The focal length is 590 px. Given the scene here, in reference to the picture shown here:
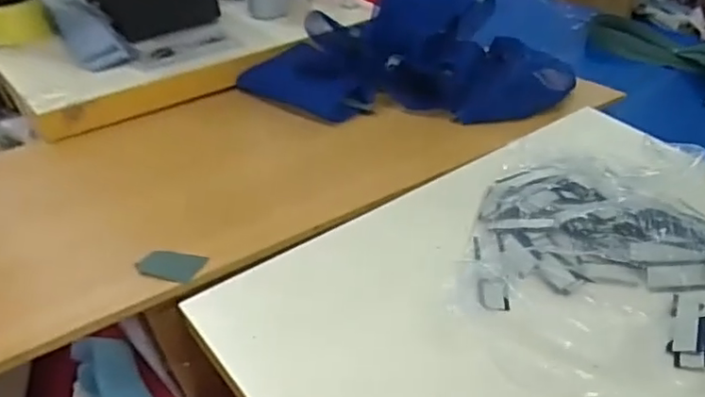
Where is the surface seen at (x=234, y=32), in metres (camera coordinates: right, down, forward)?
(-0.167, -0.246, 0.982)

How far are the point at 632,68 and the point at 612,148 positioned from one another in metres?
0.463

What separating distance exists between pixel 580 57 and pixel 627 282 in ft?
2.197

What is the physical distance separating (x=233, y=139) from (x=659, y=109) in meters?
0.624

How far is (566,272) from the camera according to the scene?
48.0 centimetres

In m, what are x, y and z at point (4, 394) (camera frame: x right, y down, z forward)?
(-0.332, 0.195, 0.637)

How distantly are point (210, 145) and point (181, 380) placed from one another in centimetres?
33.8

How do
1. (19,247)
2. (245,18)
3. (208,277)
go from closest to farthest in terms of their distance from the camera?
1. (208,277)
2. (19,247)
3. (245,18)

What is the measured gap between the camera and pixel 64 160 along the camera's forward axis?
2.629 feet

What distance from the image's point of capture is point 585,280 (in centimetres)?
47.1

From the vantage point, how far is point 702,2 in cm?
186.3

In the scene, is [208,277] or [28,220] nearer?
[208,277]

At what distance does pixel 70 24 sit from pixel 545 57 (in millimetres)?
650

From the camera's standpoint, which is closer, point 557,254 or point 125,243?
point 557,254

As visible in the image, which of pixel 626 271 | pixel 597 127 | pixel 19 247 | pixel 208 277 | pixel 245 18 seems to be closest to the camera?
pixel 626 271

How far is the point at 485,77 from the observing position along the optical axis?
0.723 metres

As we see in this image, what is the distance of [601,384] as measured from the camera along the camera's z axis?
39.8cm

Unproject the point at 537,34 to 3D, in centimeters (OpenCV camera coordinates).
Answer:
(34.9, -30.5, 110.1)

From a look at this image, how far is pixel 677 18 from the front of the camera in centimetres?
175.4

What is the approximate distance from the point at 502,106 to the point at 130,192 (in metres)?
0.454

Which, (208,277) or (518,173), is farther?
(518,173)

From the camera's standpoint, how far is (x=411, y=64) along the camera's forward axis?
75.4 centimetres

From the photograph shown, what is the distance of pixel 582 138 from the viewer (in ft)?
1.970
